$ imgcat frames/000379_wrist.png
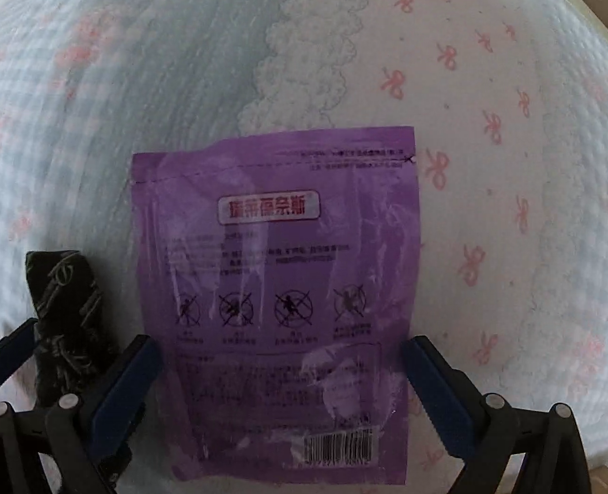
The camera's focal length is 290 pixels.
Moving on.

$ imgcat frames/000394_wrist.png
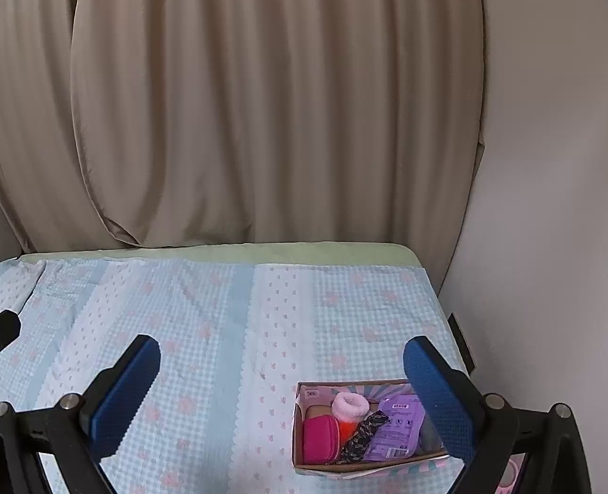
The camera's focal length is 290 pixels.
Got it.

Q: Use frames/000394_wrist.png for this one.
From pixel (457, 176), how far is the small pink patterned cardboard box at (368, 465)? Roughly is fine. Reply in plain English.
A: distance from pixel (457, 176) to the small pink patterned cardboard box at (368, 465) is roughly 81 cm
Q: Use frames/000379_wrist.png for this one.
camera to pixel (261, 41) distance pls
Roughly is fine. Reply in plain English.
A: Measured from the camera, pixel (261, 41) is 10 cm away.
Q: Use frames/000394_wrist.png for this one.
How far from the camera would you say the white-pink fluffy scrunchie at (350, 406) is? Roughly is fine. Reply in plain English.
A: The z-distance from the camera to the white-pink fluffy scrunchie at (350, 406) is 47 cm.
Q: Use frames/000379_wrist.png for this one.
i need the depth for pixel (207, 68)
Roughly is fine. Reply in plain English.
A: Relative to the camera, pixel (207, 68) sits at a depth of 10 cm.
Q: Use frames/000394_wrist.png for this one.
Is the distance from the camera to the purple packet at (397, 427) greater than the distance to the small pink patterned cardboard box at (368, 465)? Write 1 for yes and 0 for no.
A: 1
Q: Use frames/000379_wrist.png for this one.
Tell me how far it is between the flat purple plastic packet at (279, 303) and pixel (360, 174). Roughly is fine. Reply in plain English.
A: From the flat purple plastic packet at (279, 303) to pixel (360, 174) it is 5 cm.
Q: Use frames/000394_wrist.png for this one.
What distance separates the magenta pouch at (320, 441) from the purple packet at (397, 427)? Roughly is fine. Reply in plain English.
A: The 3D distance between the magenta pouch at (320, 441) and the purple packet at (397, 427) comes to 14 cm.
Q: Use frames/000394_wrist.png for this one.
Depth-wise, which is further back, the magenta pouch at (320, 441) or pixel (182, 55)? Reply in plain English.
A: Comparing pixel (182, 55) and the magenta pouch at (320, 441), the more distant object is pixel (182, 55).
